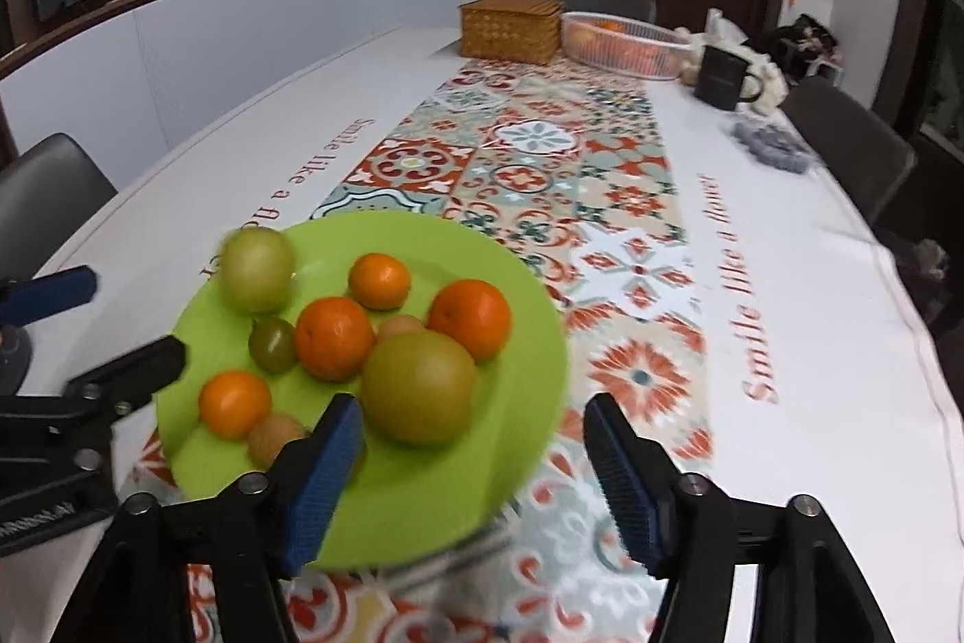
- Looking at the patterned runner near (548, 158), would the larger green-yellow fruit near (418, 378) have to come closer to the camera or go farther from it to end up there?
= farther
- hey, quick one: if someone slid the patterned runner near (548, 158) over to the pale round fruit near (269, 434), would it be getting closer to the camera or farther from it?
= closer
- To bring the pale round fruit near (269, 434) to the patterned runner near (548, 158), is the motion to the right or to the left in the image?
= right
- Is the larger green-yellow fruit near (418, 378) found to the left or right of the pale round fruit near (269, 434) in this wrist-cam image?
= right
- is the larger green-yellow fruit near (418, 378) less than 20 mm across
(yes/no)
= No
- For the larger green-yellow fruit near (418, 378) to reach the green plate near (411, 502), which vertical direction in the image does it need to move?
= down
